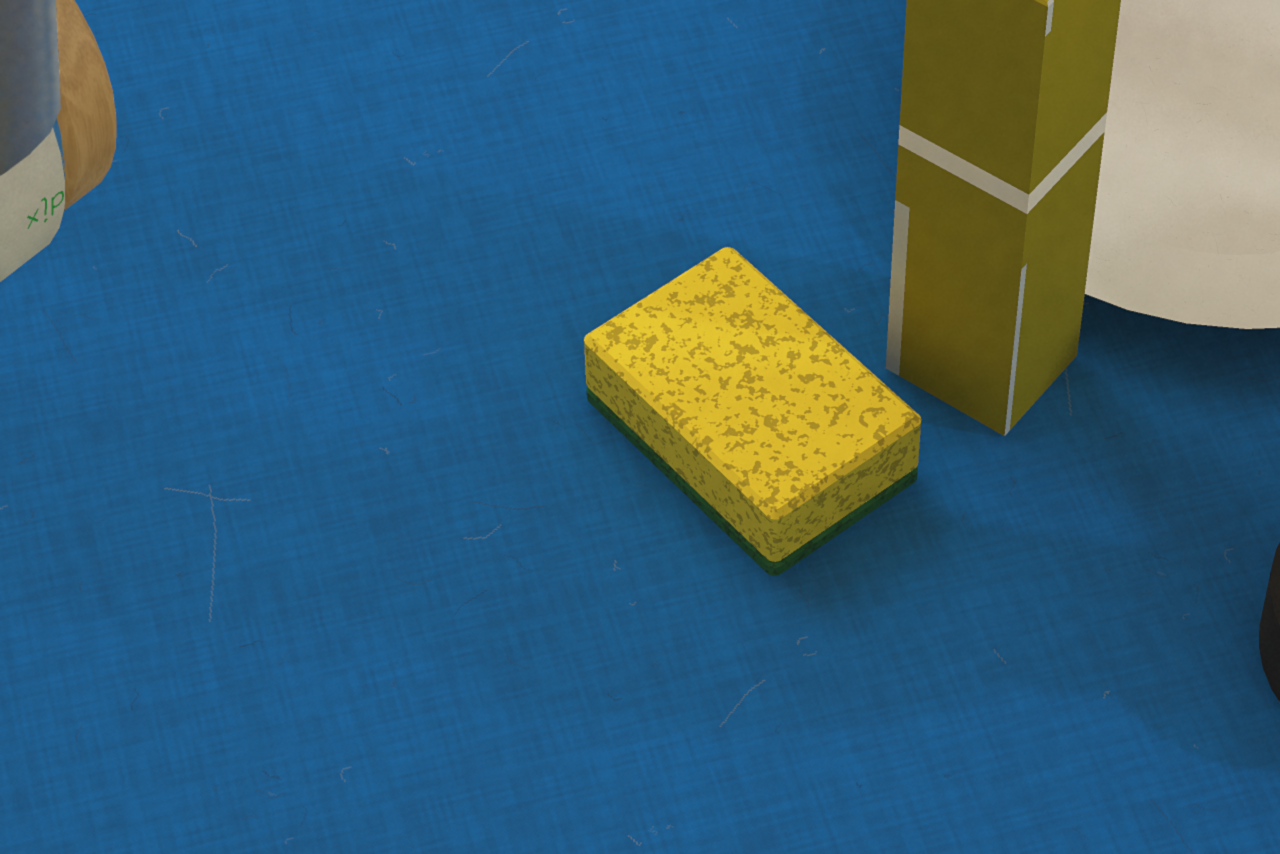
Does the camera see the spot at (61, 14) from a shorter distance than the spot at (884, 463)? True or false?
True.
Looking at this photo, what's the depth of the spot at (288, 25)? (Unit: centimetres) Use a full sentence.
The range from the camera to the spot at (288, 25) is 116.3 centimetres.
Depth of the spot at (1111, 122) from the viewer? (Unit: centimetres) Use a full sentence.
The spot at (1111, 122) has a depth from the camera of 112.4 centimetres.
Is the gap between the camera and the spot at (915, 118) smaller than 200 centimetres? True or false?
True.
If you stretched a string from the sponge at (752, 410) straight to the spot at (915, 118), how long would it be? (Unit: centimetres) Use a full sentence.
Between the sponge at (752, 410) and the spot at (915, 118), the distance is 10.2 centimetres.
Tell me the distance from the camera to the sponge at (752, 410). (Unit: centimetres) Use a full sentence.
The camera is separated from the sponge at (752, 410) by 102.1 centimetres.
